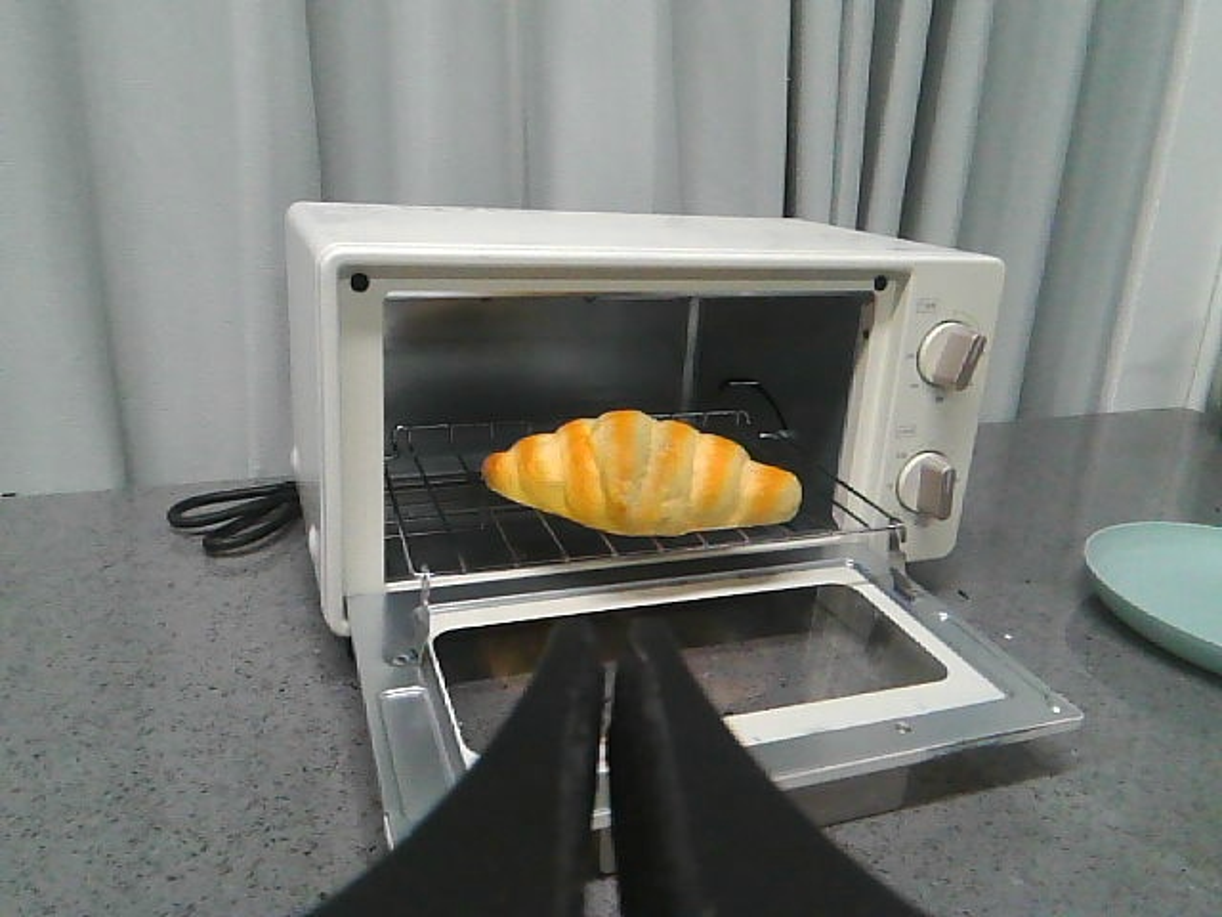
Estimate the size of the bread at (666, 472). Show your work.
Actual size ~ 15.4 cm
Endpoints: (484, 472), (789, 472)
Size in pixels = 789 - 484 = 305 px
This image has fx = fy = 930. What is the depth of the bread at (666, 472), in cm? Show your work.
Distance = focal length * actual size / size in pixels = 930 * 15.4 / 305 = 47.0 cm
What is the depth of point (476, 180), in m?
0.72
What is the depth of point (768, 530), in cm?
52.5
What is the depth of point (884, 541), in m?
0.52
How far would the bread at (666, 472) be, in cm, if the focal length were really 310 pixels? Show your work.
Distance = focal length * actual size / size in pixels = 310 * 15.4 / 305 = 15.7 cm
